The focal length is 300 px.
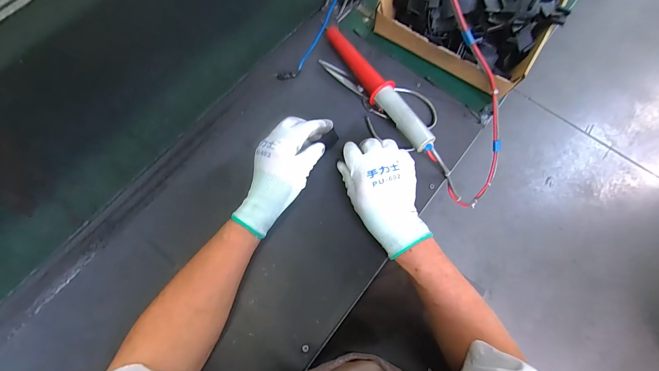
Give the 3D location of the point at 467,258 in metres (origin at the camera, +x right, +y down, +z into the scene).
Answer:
(0.544, 0.289, 1.182)

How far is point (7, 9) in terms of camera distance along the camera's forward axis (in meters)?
0.53

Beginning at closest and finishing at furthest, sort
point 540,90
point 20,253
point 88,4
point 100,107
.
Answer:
point 20,253 → point 100,107 → point 88,4 → point 540,90

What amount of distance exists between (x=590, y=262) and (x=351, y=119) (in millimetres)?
1289

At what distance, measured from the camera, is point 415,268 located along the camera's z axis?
0.36 metres

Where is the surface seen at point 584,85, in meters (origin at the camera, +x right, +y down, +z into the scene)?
(1.270, -0.498, 1.494)

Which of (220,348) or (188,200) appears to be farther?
(188,200)

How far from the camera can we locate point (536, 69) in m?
1.56

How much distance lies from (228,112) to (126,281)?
27.5 cm

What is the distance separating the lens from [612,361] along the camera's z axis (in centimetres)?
105.7

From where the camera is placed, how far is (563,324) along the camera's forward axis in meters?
1.11

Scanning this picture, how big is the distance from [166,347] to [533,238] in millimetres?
1346

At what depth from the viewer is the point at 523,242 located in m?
1.21

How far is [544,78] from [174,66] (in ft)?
5.70

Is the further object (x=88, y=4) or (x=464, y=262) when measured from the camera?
(x=464, y=262)

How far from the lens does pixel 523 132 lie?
4.521ft

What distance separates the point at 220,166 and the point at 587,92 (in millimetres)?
1830

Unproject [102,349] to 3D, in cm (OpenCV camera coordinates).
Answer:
(-28.3, 20.4, 37.3)

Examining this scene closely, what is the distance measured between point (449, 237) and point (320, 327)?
0.95 metres

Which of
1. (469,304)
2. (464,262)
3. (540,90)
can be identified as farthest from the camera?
(540,90)

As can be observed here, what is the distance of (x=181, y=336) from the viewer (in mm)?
319

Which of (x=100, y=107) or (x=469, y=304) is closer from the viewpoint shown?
(x=469, y=304)

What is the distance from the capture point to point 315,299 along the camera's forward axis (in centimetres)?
38.9
